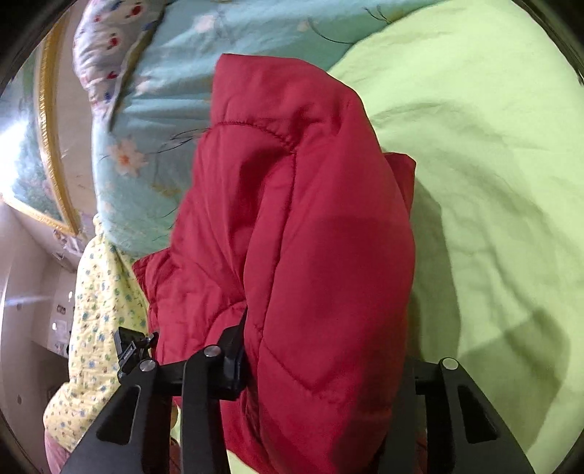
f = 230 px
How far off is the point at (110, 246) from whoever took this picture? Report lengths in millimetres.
roughly 661 mm
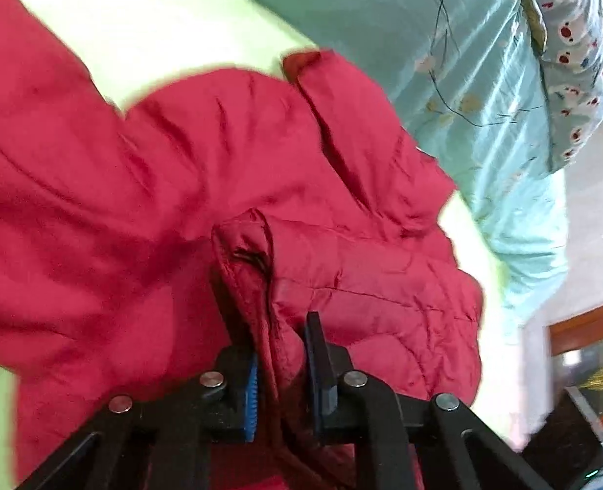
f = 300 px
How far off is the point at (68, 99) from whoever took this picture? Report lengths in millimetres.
roughly 79 mm
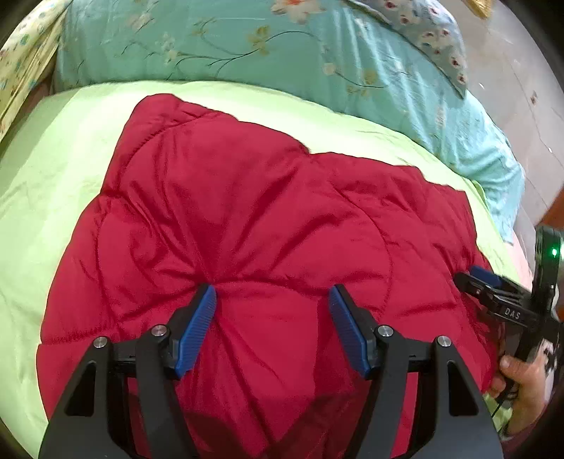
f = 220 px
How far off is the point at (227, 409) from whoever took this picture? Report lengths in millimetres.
roughly 79 mm
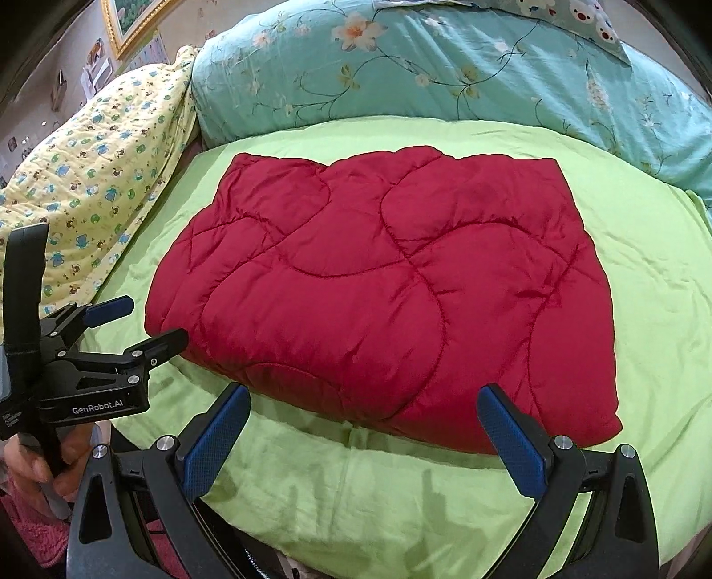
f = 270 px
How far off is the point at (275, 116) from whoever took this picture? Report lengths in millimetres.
roughly 571 mm
